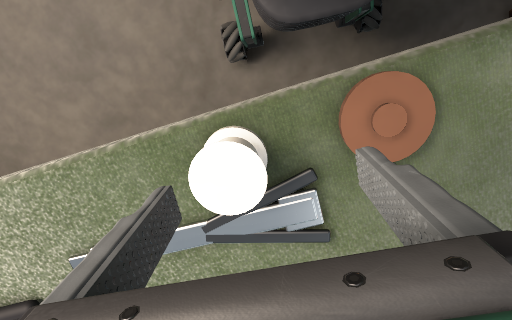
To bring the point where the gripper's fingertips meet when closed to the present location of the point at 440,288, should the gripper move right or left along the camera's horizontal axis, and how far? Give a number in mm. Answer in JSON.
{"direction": "right", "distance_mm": 29}

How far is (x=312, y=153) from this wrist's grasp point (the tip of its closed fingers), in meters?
0.183

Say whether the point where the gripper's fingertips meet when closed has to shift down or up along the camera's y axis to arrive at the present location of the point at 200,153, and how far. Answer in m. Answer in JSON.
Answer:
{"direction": "up", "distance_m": 0.021}

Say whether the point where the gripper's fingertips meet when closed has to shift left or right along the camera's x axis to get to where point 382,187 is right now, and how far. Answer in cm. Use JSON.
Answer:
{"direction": "right", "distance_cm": 5.1}

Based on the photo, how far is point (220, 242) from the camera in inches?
15.18

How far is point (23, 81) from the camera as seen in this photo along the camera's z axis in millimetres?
1080

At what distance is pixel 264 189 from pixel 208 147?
2.62 inches

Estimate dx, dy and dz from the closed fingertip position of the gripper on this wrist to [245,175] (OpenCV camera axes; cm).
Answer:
(-1.5, -0.1, 10.5)

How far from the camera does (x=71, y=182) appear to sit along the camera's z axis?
0.378 m

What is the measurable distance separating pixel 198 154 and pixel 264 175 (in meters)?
0.065

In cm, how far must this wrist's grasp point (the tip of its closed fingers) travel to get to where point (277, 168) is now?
17.9

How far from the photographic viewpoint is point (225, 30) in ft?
2.974

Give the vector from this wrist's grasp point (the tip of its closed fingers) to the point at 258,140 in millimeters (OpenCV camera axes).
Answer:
(-2, -37, 157)

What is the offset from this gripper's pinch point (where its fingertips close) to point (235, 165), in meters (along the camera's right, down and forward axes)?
(-0.025, -0.010, 0.102)

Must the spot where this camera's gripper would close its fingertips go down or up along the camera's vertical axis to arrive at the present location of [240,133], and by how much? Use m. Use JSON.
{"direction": "up", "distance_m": 0.045}

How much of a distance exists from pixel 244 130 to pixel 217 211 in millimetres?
95

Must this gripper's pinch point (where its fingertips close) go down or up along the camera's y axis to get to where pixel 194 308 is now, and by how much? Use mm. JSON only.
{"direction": "down", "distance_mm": 17}

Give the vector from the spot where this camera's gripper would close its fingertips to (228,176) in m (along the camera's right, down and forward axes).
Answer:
(-0.031, 0.000, 0.106)

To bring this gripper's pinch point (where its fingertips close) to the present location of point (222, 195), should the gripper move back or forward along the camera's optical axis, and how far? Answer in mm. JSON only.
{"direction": "forward", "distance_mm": 112}

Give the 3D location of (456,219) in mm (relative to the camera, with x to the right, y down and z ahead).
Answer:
(61, 18, 92)
